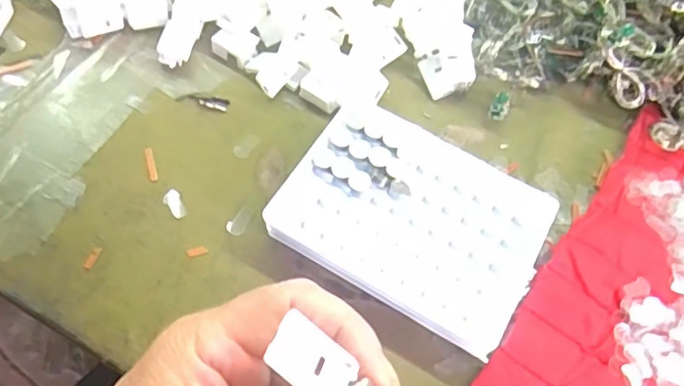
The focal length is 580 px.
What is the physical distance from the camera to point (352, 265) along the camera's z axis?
0.948 ft

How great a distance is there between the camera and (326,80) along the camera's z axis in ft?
1.18

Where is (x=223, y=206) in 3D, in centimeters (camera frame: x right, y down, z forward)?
(-6.7, 0.7, 32.4)

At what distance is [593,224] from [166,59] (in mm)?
273

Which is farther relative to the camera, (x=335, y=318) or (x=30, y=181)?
(x=30, y=181)

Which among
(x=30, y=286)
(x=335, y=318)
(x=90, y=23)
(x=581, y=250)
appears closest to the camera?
(x=335, y=318)

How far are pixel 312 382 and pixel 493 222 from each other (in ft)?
0.56

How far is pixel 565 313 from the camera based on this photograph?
30.3 centimetres

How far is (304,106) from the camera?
36.3cm

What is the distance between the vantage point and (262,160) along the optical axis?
342 millimetres

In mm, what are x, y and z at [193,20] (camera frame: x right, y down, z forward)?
(-95, -111, 371)

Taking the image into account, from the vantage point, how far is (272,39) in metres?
0.37

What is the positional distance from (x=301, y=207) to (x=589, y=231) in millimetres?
164

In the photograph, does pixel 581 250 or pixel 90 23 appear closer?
pixel 581 250

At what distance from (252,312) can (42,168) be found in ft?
0.66

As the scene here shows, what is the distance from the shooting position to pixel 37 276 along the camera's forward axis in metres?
0.29

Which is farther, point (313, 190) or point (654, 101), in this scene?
point (654, 101)

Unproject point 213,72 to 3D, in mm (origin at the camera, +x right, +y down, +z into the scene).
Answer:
(-82, -76, 368)

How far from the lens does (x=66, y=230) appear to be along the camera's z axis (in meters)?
0.30

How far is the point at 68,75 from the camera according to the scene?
0.36 metres

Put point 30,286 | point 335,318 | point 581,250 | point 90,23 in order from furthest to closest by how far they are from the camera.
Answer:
point 90,23 > point 581,250 > point 30,286 > point 335,318

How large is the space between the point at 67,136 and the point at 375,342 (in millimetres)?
242

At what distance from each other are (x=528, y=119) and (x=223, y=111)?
0.20 metres
